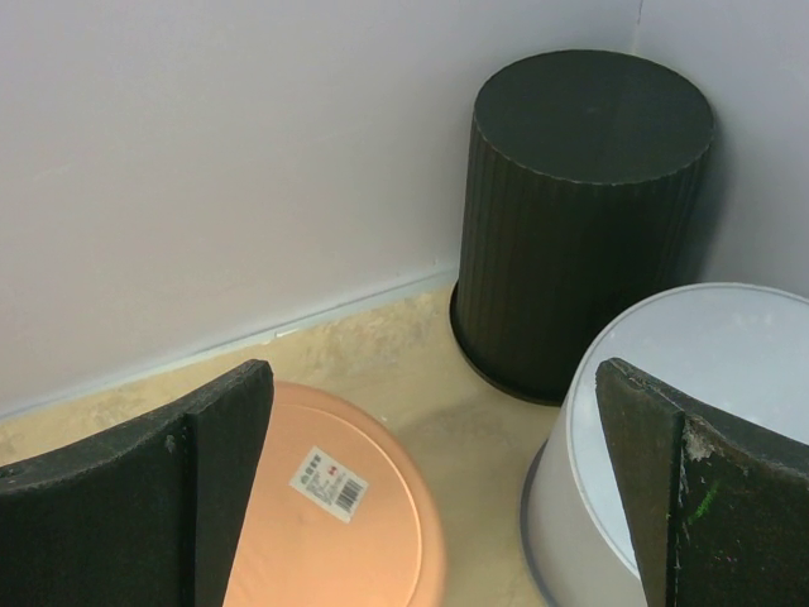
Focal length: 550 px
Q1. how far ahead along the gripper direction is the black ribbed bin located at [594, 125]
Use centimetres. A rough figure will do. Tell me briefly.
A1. Looks like 28 centimetres.

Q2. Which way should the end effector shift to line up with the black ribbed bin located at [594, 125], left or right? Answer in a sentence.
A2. For the black ribbed bin located at [594, 125], it's right.

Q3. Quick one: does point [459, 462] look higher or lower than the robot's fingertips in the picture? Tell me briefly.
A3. Point [459, 462] is lower in the picture.

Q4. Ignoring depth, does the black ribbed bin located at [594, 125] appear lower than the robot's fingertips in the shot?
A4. No.

